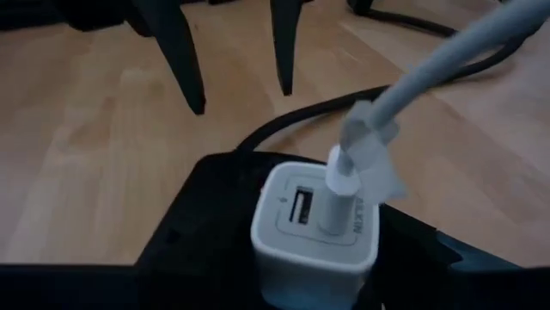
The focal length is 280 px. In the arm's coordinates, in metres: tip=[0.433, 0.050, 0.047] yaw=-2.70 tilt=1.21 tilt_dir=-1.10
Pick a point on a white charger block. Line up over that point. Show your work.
White charger block: at (314, 228)
Where the gripper would land: (304, 265)
Gap right in the picture ≈ 0.001 m
Gap up in the picture ≈ -0.027 m (measured parallel to the ground, though from here the point appears above the landing spot)
Picture right, in the arm's axes = (cos(yaw), sin(yaw)) = (cos(-2.70), sin(-2.70)) = (-0.904, -0.427)
Picture up, in the arm's axes = (-sin(yaw), cos(yaw)) = (0.427, -0.904)
Move = gap right × picture right + gap up × picture up = 0.001 × (-0.904, -0.427) + (-0.027) × (0.427, -0.904) = (-0.012, 0.024) m
Target = tip + move = (0.433, 0.050) + (-0.012, 0.024) = (0.421, 0.074) m
Distance to move = √((-0.012)² + 0.024²) = 0.027 m
Lined up before moving (within 0.02 m)? 0.027 ≥ 0.02, so no
